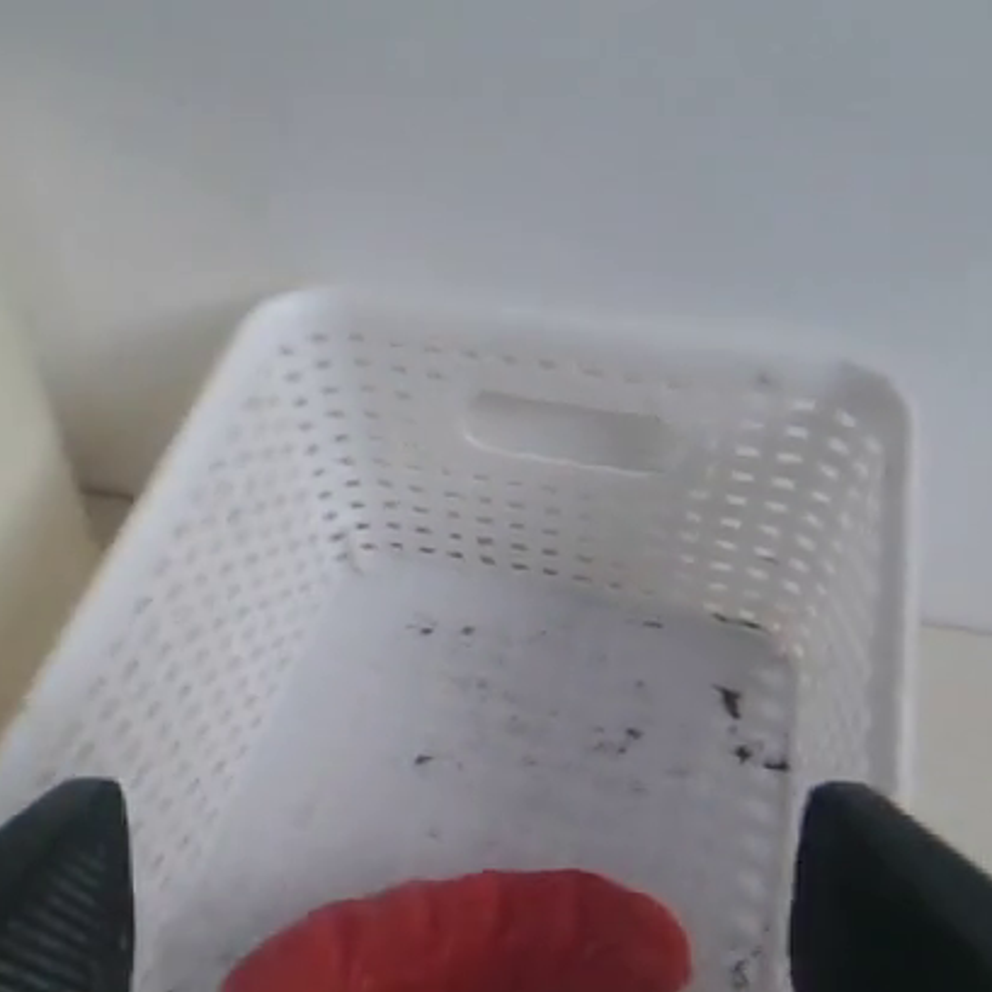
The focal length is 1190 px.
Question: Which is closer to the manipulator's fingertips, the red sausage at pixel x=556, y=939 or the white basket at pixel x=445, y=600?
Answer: the red sausage

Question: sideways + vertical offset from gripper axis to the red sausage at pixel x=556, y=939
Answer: right 1.9 cm and down 8.5 cm

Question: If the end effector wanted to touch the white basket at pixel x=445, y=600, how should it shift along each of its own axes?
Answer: left 0.3 cm, down 5.5 cm and forward 19.5 cm

